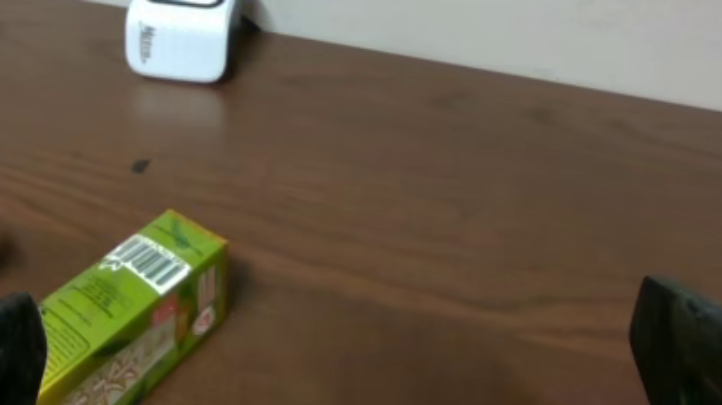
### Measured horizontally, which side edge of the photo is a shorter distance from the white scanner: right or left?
left

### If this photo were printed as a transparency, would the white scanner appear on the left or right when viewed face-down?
right

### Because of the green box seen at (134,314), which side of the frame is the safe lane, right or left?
right

